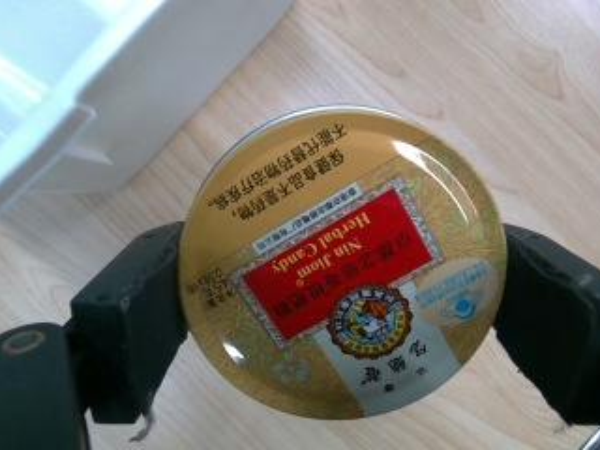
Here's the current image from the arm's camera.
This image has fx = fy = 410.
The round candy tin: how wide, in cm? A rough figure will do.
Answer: 6cm
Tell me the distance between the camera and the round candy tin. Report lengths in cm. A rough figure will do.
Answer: 7cm
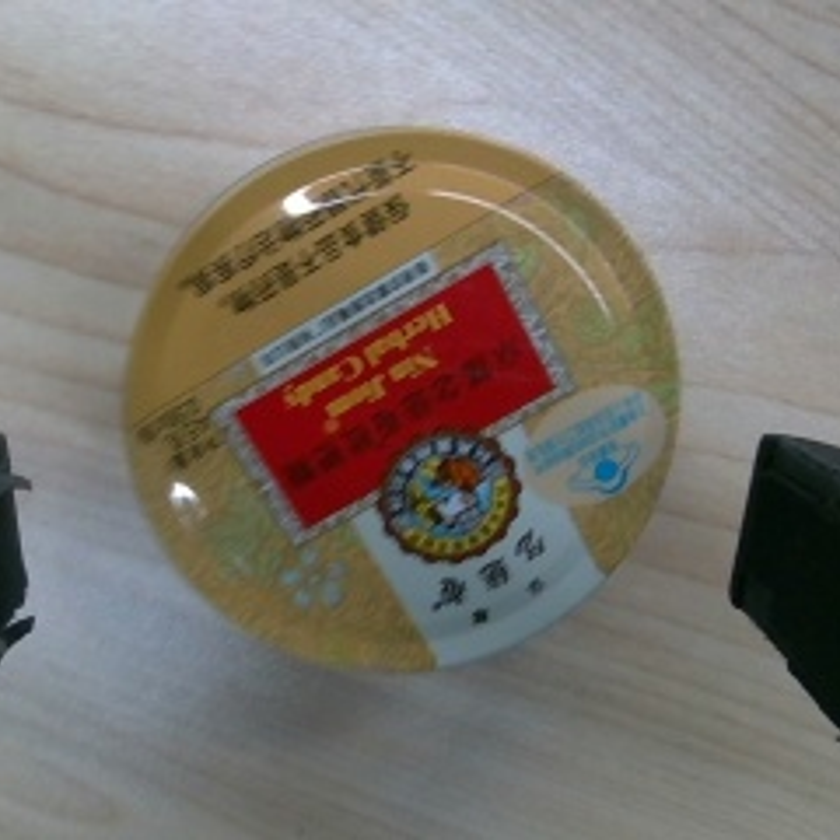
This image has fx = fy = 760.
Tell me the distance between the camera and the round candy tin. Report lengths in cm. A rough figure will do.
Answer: 9cm
